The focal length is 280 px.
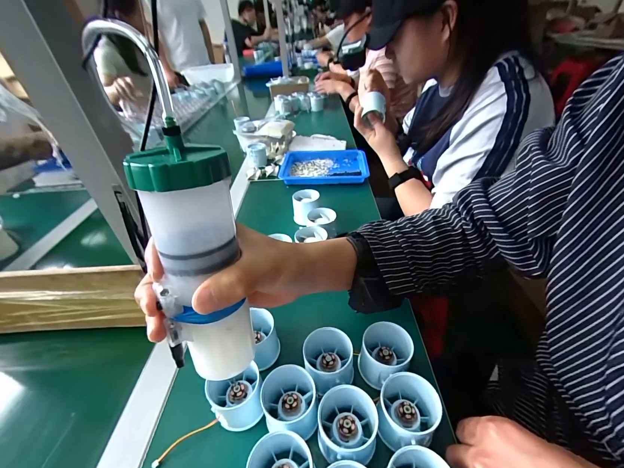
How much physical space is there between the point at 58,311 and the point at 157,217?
320 millimetres

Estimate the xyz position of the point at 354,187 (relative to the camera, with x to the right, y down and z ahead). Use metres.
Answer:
(0.106, -0.115, 0.691)

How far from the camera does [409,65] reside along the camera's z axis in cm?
51.2

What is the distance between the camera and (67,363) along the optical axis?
44.4cm

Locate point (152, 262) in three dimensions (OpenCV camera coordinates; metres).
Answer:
(-0.111, 0.020, 0.194)

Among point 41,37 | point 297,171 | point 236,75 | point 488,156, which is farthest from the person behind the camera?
point 236,75

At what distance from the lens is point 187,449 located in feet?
0.885

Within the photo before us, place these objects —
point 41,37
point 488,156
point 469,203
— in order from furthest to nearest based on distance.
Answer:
point 488,156 > point 469,203 > point 41,37

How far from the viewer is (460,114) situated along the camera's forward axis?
0.510 m

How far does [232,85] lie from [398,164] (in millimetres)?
1970

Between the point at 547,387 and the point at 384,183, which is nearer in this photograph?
the point at 547,387

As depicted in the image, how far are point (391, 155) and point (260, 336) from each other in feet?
1.510

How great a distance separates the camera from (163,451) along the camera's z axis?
0.879 ft

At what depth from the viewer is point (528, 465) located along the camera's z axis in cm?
18.8

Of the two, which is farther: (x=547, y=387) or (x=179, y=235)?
(x=547, y=387)

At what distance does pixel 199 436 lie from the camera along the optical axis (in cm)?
27.6

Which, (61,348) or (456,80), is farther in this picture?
(456,80)

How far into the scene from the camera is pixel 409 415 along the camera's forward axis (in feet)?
0.842

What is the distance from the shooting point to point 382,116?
1.989ft

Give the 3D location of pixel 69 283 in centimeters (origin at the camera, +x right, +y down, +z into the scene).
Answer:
(-28.8, 5.8, 33.2)

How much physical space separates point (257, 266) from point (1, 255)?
660 millimetres

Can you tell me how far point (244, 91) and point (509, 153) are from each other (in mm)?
2128

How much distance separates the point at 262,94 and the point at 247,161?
1.617 m
